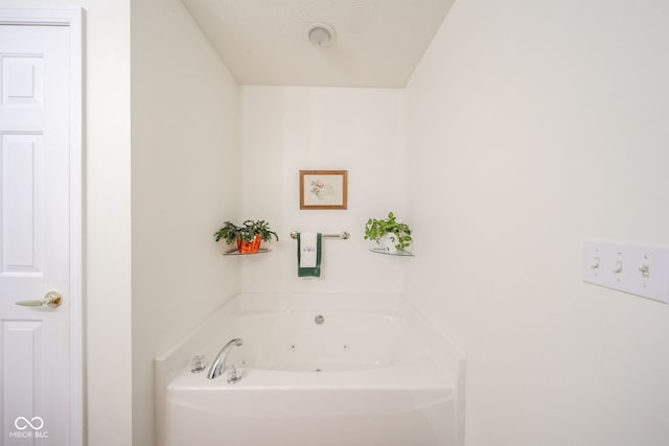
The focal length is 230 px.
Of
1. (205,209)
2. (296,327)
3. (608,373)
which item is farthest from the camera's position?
(296,327)

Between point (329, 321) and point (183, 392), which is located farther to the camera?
point (329, 321)

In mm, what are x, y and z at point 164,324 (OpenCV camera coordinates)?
(-782, 467, 1080)

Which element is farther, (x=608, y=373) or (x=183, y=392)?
(x=183, y=392)

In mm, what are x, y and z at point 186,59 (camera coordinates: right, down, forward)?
(-773, -858, 1226)

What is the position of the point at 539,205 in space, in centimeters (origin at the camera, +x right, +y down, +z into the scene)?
(60, -5, 68)

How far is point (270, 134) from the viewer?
194 centimetres

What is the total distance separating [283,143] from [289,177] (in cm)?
28

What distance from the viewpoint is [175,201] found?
1.15m

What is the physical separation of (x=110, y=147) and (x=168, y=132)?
0.25 m

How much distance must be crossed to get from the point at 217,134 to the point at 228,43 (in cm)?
55

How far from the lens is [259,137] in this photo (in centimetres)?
194

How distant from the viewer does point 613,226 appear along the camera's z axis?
51 cm

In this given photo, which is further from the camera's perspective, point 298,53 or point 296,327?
point 296,327

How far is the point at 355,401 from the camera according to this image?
40.2 inches

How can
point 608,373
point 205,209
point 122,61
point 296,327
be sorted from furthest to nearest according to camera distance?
point 296,327, point 205,209, point 122,61, point 608,373

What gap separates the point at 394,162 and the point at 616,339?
166 centimetres

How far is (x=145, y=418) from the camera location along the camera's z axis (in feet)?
3.22

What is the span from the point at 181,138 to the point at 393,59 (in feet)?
4.65

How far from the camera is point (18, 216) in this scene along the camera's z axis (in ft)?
3.04

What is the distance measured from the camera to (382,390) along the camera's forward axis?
3.37ft

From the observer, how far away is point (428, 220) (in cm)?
148

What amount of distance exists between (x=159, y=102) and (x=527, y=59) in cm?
141
